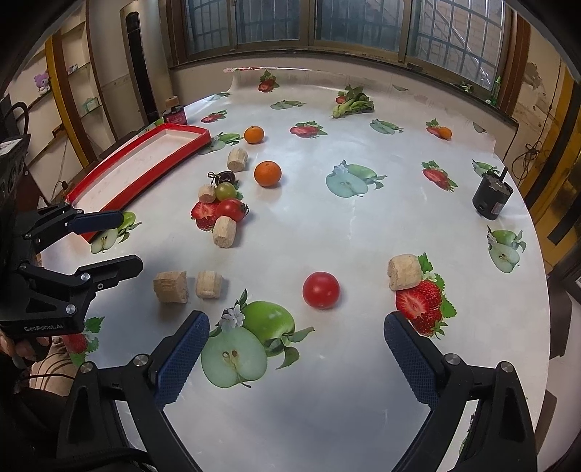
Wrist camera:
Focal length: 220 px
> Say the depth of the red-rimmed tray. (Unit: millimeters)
370
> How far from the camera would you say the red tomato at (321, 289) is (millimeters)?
182
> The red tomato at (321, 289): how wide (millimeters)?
32
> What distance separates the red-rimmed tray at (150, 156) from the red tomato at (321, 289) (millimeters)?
445
